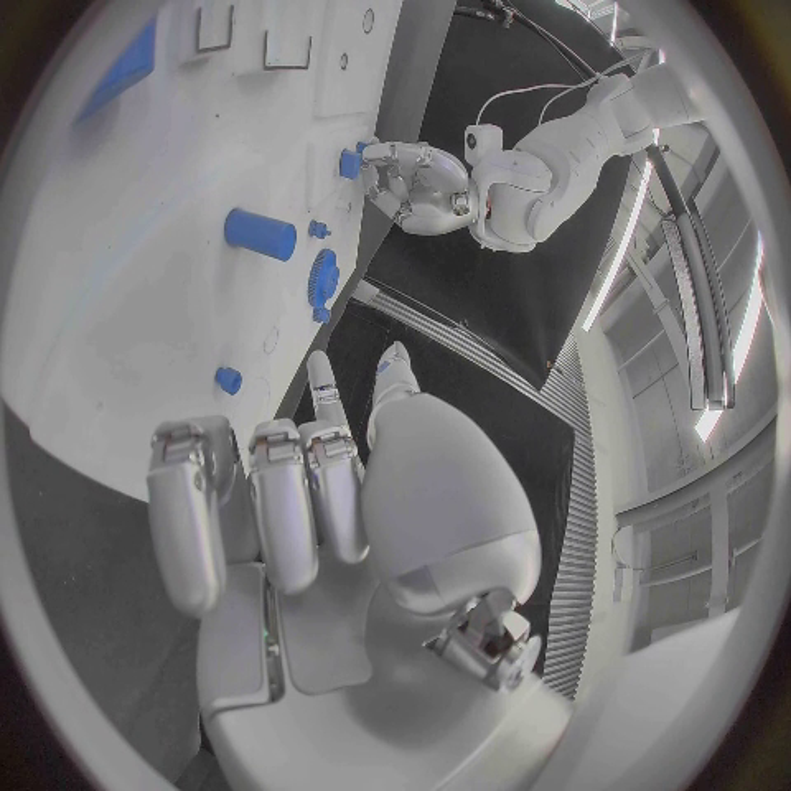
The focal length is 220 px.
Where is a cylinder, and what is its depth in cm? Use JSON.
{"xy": [271, 238], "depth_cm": 9.2}
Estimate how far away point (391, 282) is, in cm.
112.1
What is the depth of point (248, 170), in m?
0.087
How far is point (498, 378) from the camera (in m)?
1.222
